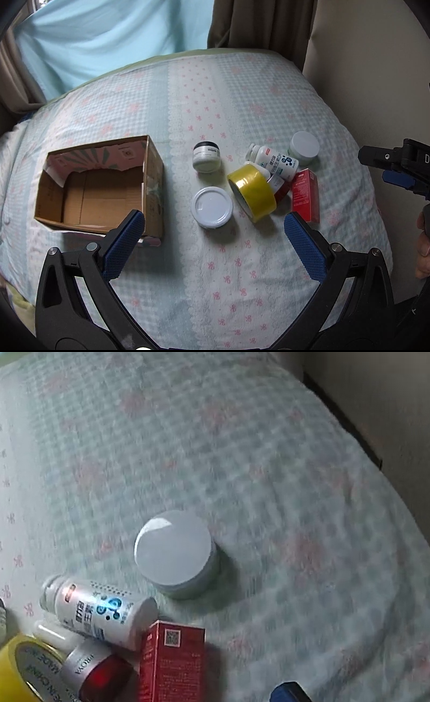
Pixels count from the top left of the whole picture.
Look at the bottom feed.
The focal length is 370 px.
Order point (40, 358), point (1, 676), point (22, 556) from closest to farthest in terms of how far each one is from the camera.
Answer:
point (1, 676)
point (22, 556)
point (40, 358)

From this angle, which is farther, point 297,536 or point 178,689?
point 297,536

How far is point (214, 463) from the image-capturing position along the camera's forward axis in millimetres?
387

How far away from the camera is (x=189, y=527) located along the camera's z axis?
31.2 centimetres

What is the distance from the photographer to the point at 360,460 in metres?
0.373

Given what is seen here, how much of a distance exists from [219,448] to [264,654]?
217 millimetres

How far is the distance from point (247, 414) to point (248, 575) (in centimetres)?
19.6

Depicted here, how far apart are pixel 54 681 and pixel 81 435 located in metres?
0.306

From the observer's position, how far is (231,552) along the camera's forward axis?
13.30 inches

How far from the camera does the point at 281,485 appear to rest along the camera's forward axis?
364 millimetres

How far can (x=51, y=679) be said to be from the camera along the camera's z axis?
26.0 centimetres

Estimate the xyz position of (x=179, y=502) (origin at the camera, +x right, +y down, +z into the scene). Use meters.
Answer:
(-0.035, -0.025, 0.371)

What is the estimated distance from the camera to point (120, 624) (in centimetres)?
28.0

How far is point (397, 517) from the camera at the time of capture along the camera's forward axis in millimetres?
336

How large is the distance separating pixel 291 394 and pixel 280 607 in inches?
10.59

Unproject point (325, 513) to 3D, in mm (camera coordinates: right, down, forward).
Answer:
(107, -15, 344)

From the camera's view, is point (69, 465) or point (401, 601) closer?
point (401, 601)

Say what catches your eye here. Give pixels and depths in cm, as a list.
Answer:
- round white-lidded jar (177, 553): 30.4 cm
- yellow tape roll (32, 698): 22.0 cm
- red carton (170, 690): 24.9 cm
- red-and-silver jar (98, 675): 26.3 cm
